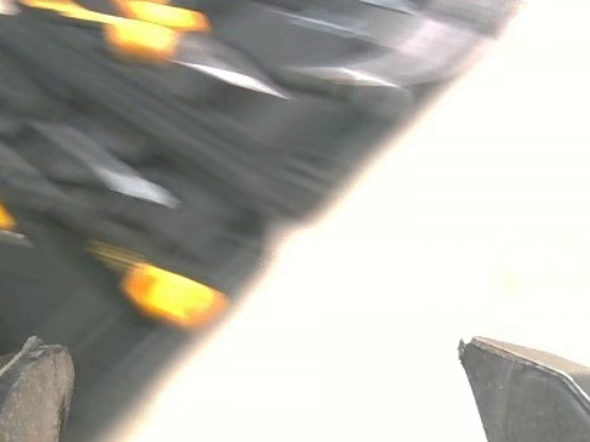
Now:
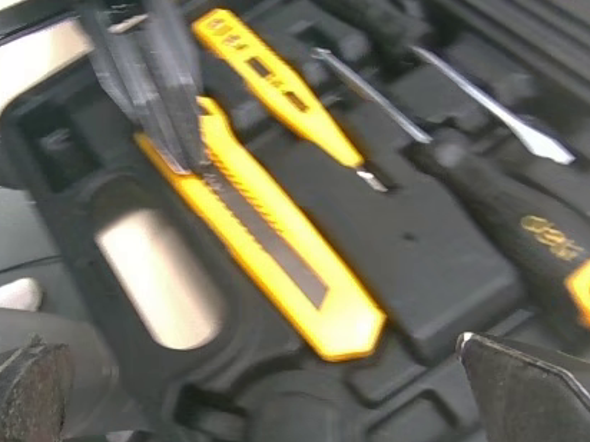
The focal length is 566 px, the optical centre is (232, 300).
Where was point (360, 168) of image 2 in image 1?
[14, 230]
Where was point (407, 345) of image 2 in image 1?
hidden
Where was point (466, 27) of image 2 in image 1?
[99, 106]
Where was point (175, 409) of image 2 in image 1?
out of view
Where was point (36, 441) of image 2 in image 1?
on the gripper
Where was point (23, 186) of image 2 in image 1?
out of view
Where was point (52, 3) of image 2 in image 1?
out of view
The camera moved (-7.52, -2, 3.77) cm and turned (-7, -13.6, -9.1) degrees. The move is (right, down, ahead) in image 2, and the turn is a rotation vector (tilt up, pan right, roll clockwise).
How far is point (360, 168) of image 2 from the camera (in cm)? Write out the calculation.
In image 1: (14, 230)
Lens distortion: small
Corrected for the turn = (14, 230) rotated by (7, 13.6, 9.1) degrees = (172, 142)
Disparity in x = 172 - 360 = -188 px
Pixels from centre = 172 - 232 = -60 px
Depth = (focal length · move right - pixels from centre · move ahead) / disparity = (566 · (-7.52) - (-60) · 3.77) / (-188) = (-4256.32 - (-226.2)) / (-188) = -4030.12 / (-188) = 21.4 cm
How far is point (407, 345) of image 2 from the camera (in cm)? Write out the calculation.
In image 1: hidden, so can't triangulate
Estimated depth ≈ 18.0 cm
